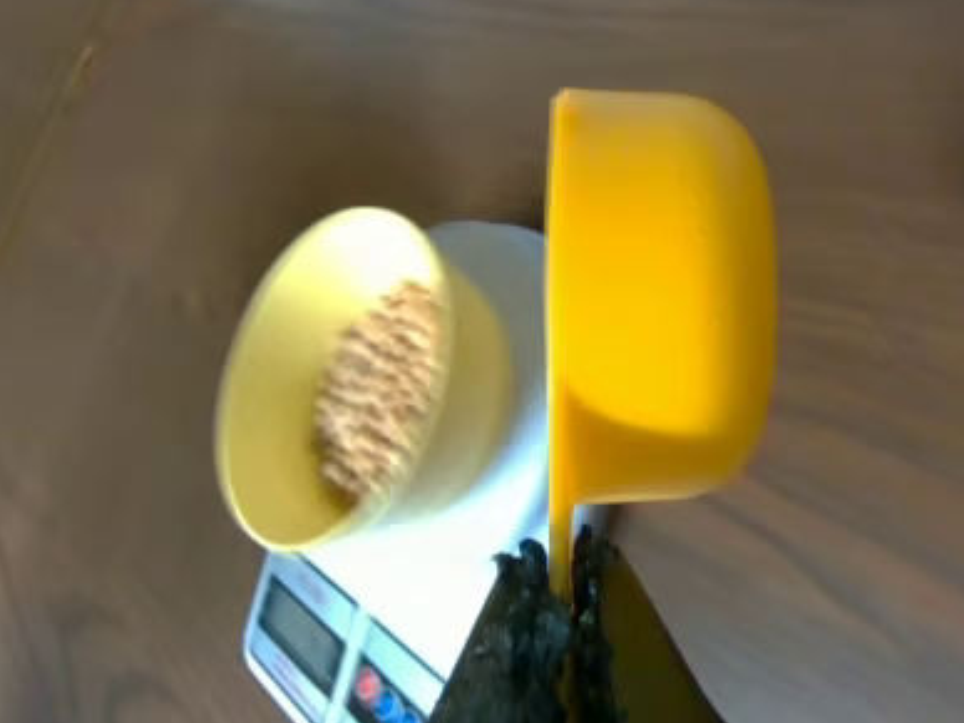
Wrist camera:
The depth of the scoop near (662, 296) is 0.100 metres.
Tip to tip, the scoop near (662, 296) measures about 0.056 metres.
